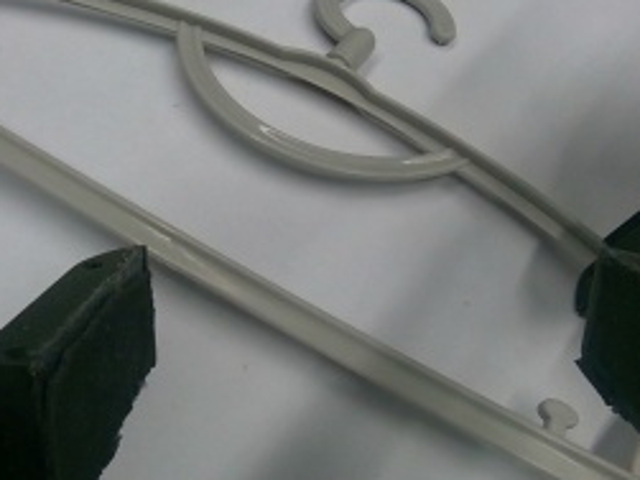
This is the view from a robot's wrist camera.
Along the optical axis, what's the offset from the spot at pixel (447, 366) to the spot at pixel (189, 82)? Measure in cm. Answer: 5.0 cm.
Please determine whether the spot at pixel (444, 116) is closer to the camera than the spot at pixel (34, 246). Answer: No.
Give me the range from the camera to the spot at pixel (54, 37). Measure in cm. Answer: 22.1 cm.
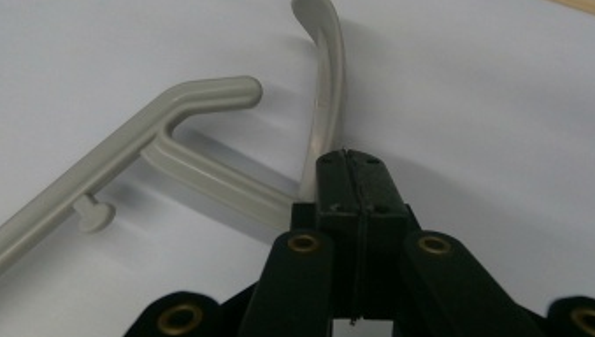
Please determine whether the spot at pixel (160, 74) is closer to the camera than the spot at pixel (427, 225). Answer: No.
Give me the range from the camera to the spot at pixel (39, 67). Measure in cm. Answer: 14.5 cm.
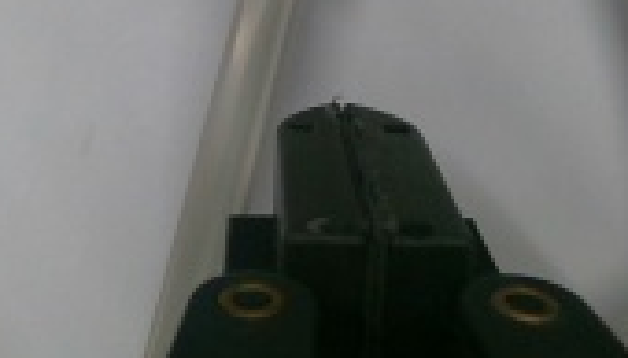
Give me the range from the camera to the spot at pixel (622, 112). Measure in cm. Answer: 16.3 cm.
